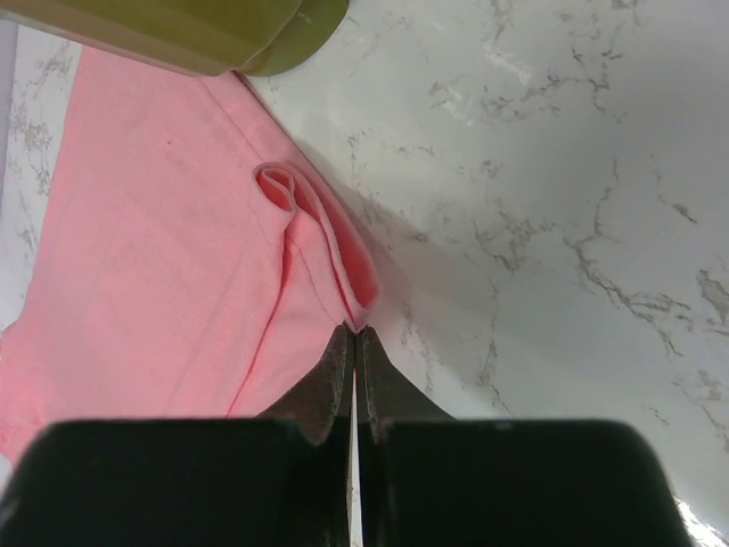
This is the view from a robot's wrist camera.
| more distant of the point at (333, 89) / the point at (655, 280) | The point at (333, 89). |
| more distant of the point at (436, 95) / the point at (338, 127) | The point at (338, 127). |
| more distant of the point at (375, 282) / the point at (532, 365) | The point at (375, 282). |
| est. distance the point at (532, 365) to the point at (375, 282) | 0.063 m. |
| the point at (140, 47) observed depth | 0.146 m. |
